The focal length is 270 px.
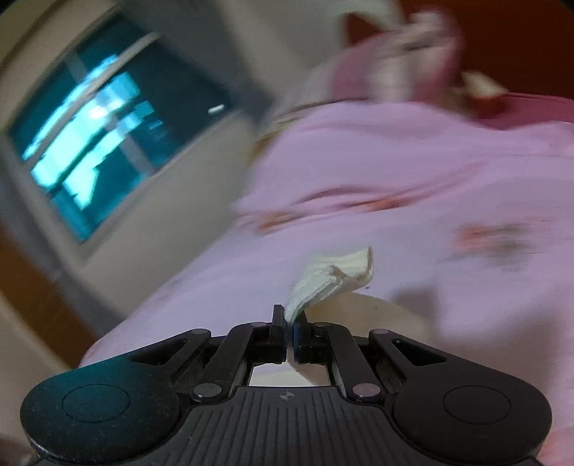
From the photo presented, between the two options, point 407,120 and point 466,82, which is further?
point 466,82

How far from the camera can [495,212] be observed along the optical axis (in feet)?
0.952

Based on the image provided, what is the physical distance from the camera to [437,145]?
40.2 cm

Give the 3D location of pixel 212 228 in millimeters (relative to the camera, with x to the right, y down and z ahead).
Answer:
(-487, -35, 1725)

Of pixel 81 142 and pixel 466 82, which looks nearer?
pixel 466 82

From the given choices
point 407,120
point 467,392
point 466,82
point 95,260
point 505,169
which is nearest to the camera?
point 467,392

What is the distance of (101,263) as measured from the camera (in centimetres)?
164.1

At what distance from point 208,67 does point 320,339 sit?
5.619 feet

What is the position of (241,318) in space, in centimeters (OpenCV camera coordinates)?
(-8.3, 15.3, 46.5)

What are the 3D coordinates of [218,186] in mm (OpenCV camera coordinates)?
(-436, -301, 1675)

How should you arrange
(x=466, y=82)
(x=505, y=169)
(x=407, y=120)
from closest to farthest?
(x=505, y=169) → (x=407, y=120) → (x=466, y=82)

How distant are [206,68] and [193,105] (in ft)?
0.900

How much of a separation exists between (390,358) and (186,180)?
5.728 ft

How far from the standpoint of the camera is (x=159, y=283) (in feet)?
5.719

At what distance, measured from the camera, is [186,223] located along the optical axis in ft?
5.552

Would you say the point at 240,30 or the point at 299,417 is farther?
the point at 240,30

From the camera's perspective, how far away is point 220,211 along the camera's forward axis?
1.711m

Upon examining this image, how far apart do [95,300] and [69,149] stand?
1.158m

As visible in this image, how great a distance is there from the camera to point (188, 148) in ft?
5.221

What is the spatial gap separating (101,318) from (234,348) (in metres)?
2.114

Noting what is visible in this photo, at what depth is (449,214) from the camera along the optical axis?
34.8 centimetres

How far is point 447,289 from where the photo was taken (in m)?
0.261

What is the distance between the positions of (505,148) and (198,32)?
1.722 meters
